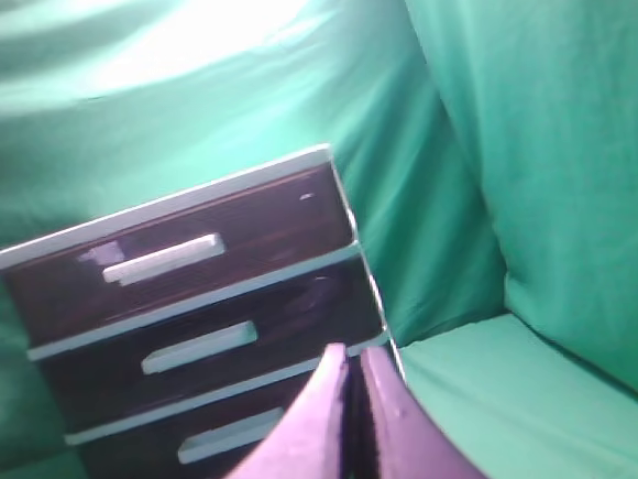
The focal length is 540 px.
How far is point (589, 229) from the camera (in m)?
0.449
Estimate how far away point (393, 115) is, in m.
0.692
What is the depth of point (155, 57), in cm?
67.3
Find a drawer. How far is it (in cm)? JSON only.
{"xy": [240, 338], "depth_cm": 49.5}
